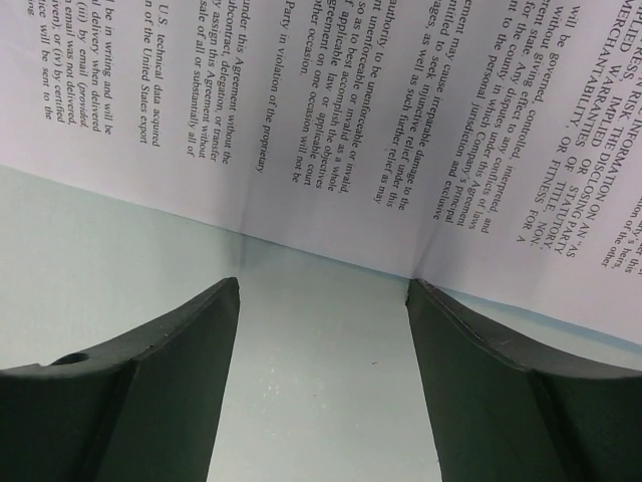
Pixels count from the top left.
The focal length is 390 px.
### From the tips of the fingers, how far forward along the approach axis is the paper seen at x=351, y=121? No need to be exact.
Approximately 27 millimetres.

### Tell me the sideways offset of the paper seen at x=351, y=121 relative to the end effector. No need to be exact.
Right by 9 millimetres.

